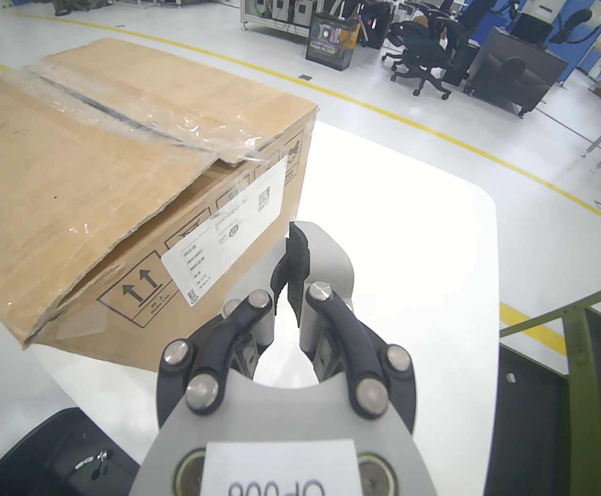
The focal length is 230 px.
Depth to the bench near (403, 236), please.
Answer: 32 cm.
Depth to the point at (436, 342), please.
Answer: 25 cm.
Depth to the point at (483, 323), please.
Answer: 26 cm.
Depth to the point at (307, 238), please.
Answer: 11 cm.
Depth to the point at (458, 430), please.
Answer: 20 cm.
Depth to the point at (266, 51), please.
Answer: 223 cm.
